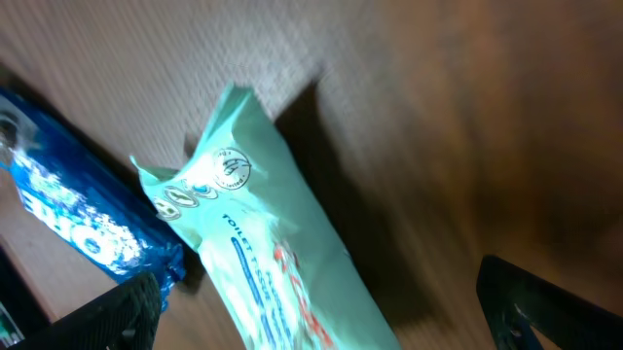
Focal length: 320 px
Question: Tell me which of the spot at (117, 313) and the spot at (371, 230) is more distant from the lens.
Answer: The spot at (371, 230)

Question: Tell me which of the spot at (313, 189) and the spot at (57, 308) is more distant from the lens.
Answer: The spot at (57, 308)

Question: Tell me which of the spot at (300, 149) and the spot at (92, 89) is more distant from the lens.
Answer: The spot at (92, 89)

Question: Could you estimate how far the spot at (547, 273) is from the camera?
Answer: 110 mm

Question: How far are the spot at (313, 189) and the spot at (547, 273) from each other?
Answer: 91 mm

